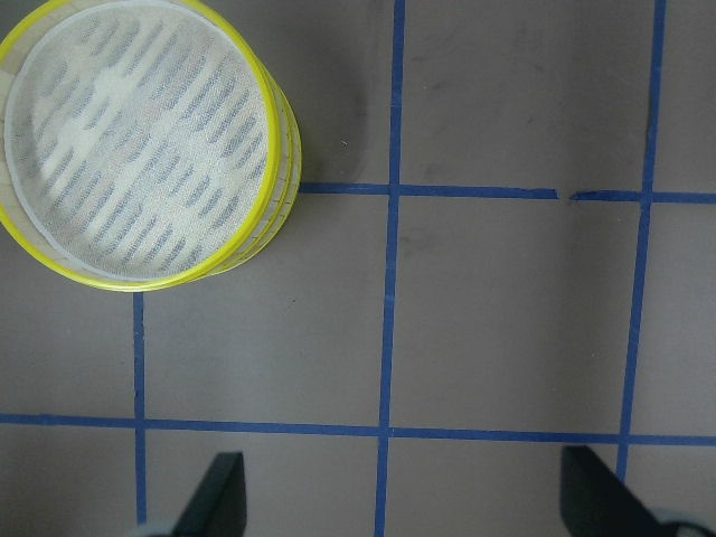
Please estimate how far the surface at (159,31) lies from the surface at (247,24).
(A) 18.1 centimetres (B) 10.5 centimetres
B
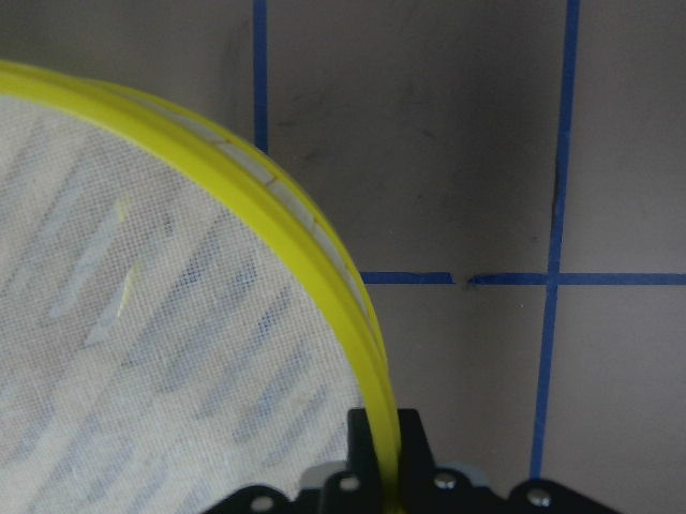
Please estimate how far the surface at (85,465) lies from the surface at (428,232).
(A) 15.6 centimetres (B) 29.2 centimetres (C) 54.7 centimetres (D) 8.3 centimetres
B
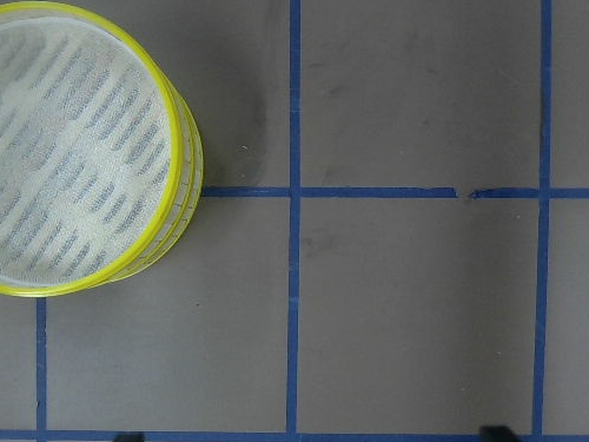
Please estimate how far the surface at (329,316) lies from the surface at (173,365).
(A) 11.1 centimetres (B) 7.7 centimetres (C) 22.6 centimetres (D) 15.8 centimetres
D
